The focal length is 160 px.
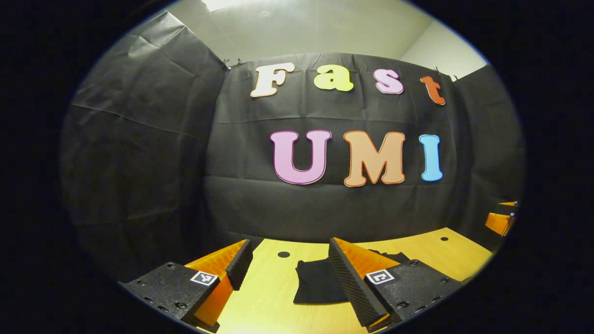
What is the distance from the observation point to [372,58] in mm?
527

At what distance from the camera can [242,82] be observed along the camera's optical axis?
64.5 centimetres

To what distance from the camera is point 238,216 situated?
22.35 inches

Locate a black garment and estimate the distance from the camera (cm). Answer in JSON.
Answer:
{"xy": [317, 282], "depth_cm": 27.1}

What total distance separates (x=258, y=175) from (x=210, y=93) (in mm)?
552

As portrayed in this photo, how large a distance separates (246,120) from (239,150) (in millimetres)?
152

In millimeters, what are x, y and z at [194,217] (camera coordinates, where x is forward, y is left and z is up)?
(544, 448, -253)

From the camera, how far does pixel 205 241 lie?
57.7cm

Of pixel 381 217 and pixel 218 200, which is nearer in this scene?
pixel 381 217

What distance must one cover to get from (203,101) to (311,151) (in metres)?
0.575

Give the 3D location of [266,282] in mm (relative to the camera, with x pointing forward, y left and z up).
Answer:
(276, 69, -320)

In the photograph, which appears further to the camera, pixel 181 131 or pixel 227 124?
pixel 227 124

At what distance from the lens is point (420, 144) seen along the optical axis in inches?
18.73

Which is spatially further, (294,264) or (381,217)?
(381,217)

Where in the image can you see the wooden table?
(271, 312)

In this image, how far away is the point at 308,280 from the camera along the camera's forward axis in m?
0.283

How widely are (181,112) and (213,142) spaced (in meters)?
0.226

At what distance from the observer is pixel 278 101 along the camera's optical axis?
59.7 cm

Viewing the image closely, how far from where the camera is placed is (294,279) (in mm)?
300
